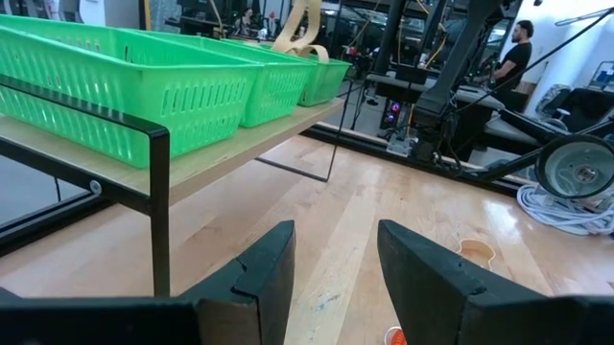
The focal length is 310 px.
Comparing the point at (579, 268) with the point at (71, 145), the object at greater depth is the point at (579, 268).
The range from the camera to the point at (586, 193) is 51.8 cm.
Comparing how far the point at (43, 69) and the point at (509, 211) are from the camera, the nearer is the point at (43, 69).
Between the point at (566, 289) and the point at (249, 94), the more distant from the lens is the point at (566, 289).
